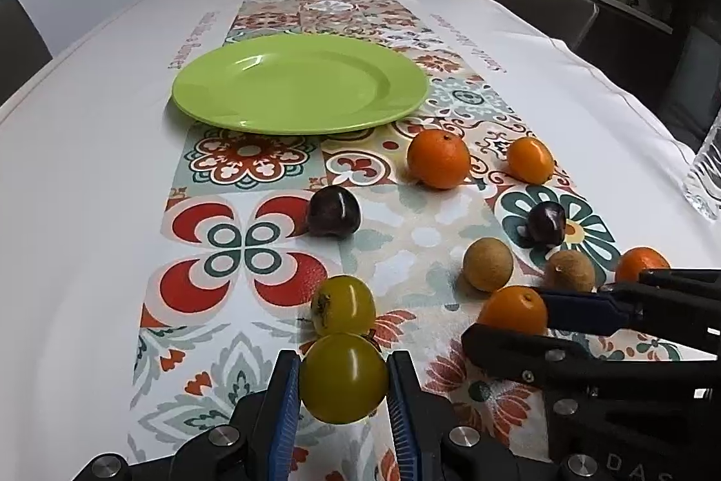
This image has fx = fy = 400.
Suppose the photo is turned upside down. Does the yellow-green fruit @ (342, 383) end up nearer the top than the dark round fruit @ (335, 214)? Yes.
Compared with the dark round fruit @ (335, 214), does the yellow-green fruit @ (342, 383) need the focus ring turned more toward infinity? No.
